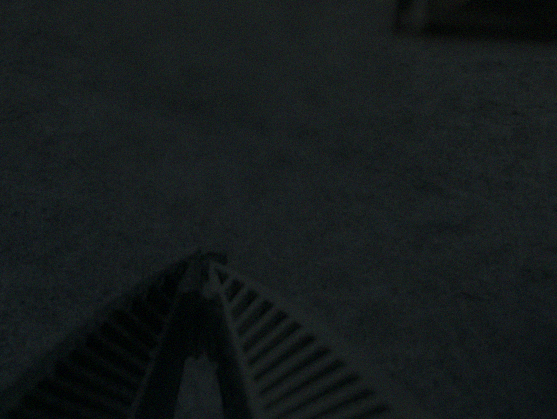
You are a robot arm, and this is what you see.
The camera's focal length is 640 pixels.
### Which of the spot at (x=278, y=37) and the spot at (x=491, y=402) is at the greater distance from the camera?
The spot at (x=278, y=37)

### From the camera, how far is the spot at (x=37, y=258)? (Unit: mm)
222 mm

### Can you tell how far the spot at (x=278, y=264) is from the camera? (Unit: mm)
217 mm

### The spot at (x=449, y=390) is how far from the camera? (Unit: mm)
196 mm

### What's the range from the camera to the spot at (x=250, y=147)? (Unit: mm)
241 mm

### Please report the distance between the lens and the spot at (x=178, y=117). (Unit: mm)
250 mm

